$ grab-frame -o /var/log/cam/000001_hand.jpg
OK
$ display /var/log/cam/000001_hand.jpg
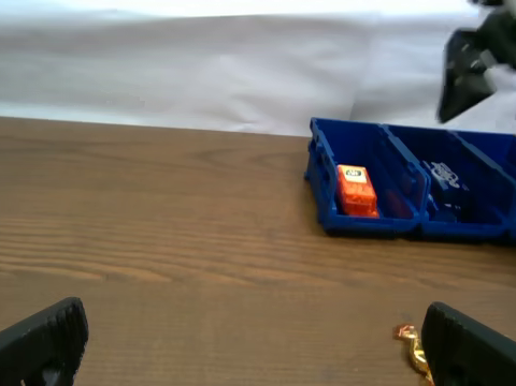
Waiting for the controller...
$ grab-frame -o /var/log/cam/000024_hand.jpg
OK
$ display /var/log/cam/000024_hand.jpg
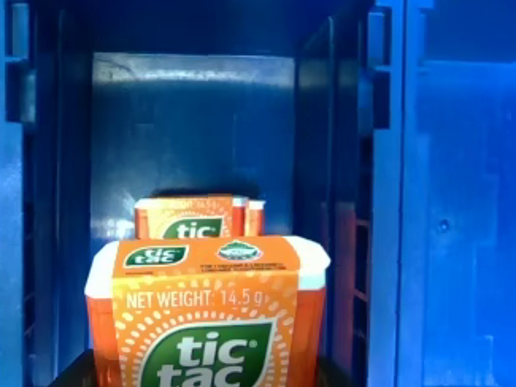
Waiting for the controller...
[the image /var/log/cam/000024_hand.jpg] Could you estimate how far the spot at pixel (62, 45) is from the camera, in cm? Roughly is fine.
Around 15 centimeters.
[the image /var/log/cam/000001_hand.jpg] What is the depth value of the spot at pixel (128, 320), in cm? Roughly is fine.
Roughly 28 centimeters.
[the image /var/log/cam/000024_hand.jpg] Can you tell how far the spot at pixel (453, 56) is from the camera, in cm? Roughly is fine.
It's roughly 21 centimeters from the lens.
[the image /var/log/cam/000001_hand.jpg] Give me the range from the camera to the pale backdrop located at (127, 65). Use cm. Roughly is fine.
It's about 56 centimeters away.
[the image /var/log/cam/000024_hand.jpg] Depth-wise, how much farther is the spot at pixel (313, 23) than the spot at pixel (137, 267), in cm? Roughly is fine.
Just about 9 centimeters.
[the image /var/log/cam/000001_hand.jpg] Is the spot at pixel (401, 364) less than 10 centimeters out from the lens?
No
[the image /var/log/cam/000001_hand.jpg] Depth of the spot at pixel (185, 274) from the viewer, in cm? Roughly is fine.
Estimated at 33 centimeters.
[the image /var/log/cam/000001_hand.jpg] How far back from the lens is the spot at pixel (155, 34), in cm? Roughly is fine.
It's 53 centimeters away.
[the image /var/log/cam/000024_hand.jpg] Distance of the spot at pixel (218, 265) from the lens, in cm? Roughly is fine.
Roughly 8 centimeters from the viewpoint.
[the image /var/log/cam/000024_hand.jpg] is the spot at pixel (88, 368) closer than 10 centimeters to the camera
Yes
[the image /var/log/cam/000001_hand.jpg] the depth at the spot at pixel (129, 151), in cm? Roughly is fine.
About 52 centimeters from the camera.
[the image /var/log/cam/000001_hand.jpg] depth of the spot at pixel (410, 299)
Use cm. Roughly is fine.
That's 33 centimeters.
